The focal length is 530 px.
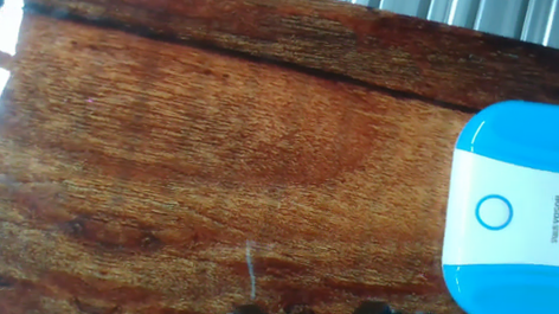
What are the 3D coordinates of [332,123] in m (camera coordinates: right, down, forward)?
(0.042, -0.027, 0.427)

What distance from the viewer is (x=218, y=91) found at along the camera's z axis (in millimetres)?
430

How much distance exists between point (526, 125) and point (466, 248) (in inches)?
4.17

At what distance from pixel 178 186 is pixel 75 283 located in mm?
108

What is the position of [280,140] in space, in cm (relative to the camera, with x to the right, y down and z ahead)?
(0.1, -1.3, 42.8)

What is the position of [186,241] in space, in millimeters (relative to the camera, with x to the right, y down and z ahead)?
(-73, 66, 428)

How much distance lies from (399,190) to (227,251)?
0.15 metres

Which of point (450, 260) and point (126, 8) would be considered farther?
point (126, 8)

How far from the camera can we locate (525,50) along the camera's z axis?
425 millimetres

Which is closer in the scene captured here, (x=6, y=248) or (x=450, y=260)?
(x=450, y=260)

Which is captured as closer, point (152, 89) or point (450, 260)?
point (450, 260)

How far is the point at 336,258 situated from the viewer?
424 millimetres

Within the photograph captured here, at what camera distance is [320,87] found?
0.43 meters

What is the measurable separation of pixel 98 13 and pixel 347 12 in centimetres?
19.5

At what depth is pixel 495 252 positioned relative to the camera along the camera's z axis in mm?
390

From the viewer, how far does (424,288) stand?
0.42 metres

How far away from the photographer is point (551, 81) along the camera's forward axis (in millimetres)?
424

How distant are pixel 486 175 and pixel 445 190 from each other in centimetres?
3.9

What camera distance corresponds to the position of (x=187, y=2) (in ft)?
1.42

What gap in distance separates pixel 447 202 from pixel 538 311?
10.6cm

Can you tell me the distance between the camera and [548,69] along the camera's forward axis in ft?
1.39
